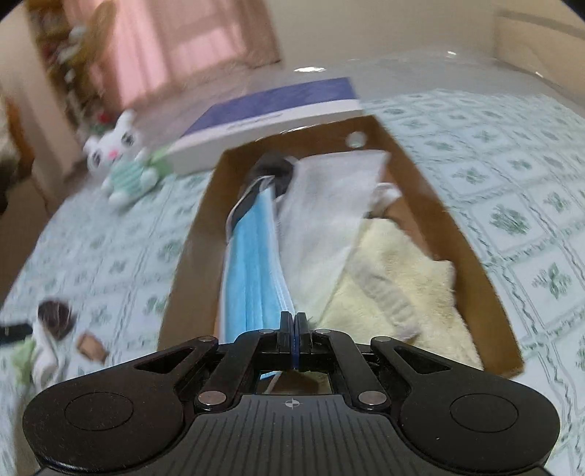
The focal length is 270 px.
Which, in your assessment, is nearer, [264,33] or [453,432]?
[453,432]

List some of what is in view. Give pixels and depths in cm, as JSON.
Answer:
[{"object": "white plush bunny", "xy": [123, 161], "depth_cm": 42.5}, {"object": "brown cardboard box", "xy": [472, 253], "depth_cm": 14.7}, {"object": "white cloth", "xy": [329, 205], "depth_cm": 20.5}, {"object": "blue face mask", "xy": [254, 264], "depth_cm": 20.8}, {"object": "pale yellow towel", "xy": [399, 282], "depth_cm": 16.5}]

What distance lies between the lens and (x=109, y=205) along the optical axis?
0.499 m

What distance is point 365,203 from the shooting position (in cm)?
19.5

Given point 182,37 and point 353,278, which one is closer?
point 353,278

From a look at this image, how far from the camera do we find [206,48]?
1.452 meters

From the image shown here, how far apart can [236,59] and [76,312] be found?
1912 millimetres

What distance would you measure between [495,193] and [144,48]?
2214mm

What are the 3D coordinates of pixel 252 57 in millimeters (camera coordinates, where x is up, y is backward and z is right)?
(1323, -1500, -271)

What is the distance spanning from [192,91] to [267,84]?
89.2cm

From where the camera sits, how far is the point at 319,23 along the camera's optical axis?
884 mm

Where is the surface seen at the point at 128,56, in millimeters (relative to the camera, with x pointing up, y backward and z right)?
(1448, -1359, -1211)

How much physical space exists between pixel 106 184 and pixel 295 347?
511mm

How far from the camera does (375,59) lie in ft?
3.016

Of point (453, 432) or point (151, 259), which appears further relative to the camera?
point (151, 259)

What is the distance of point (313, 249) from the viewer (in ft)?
0.616

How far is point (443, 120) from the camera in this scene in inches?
15.66

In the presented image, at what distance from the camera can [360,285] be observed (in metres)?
0.168
